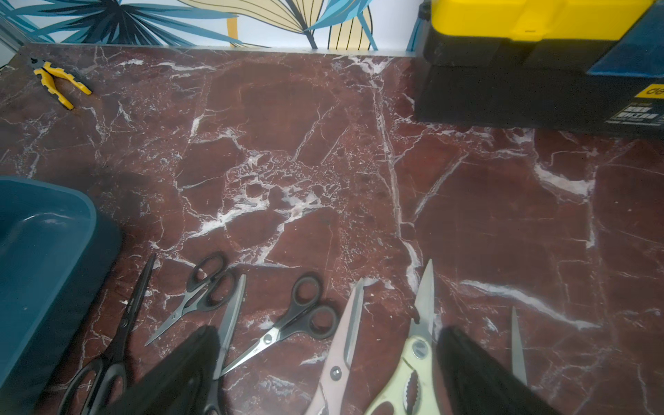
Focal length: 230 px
- end effector tip to the small scissors at (204, 303) distance: 23 cm.
- end effector tip to the long scissors at (107, 365) distance: 31 cm.
